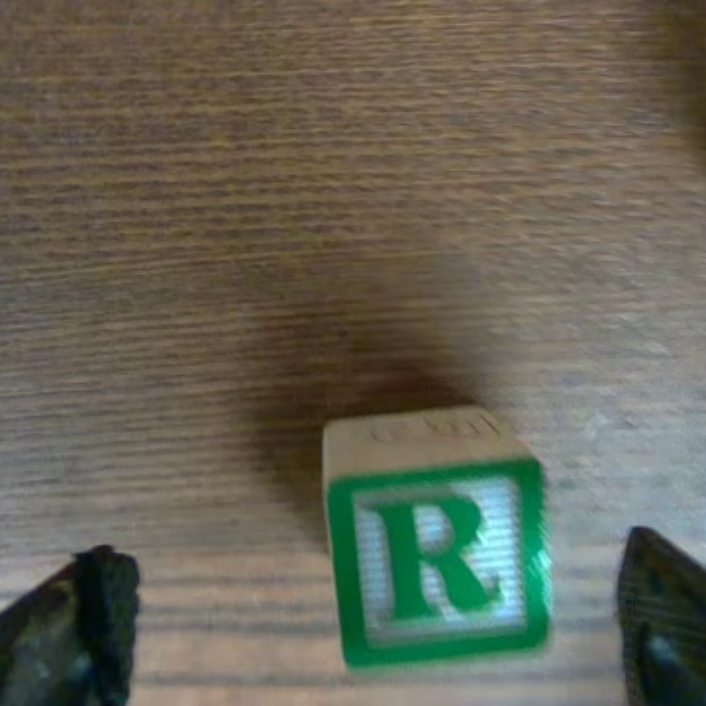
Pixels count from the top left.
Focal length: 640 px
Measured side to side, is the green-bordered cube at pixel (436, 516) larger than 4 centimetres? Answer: no
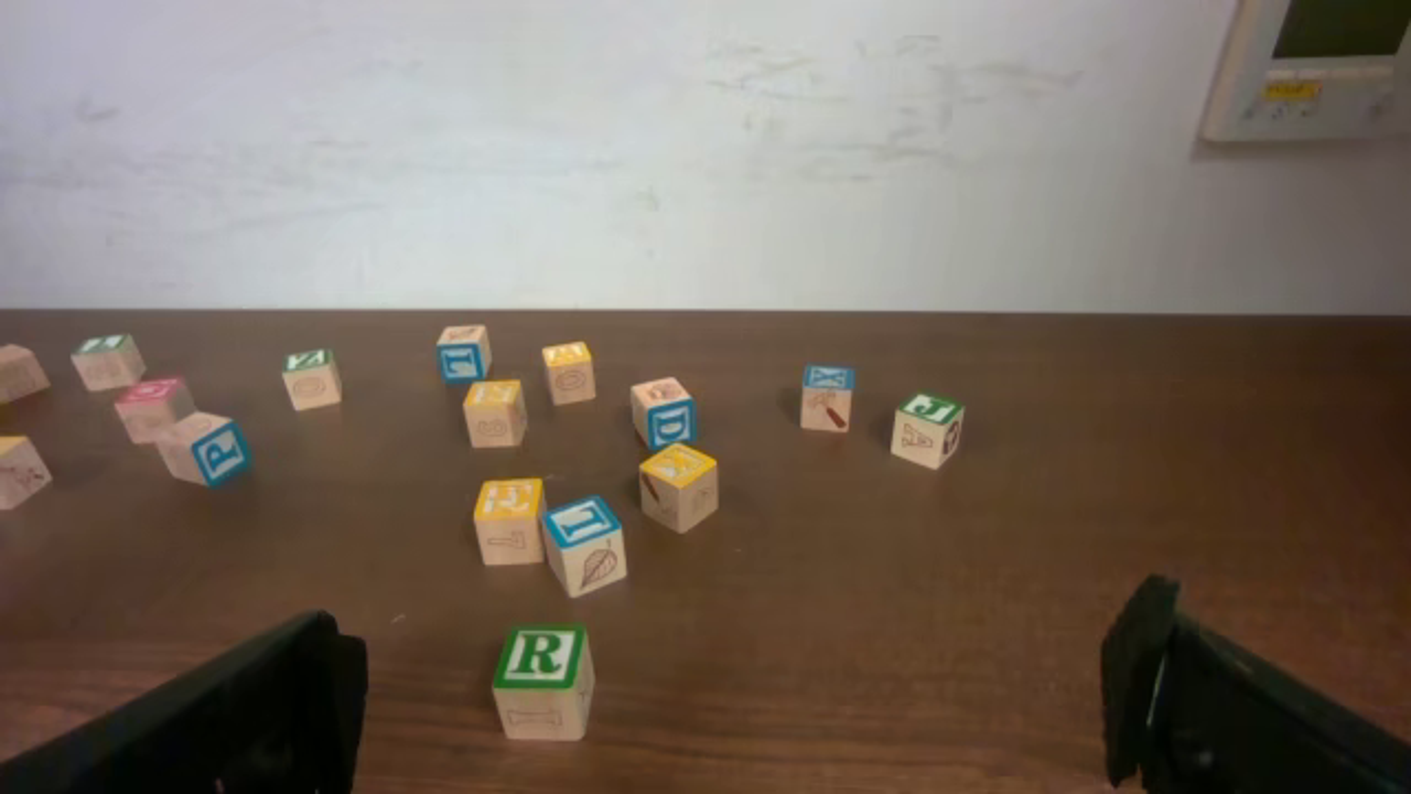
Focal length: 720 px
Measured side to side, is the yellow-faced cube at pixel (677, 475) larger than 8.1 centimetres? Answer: no
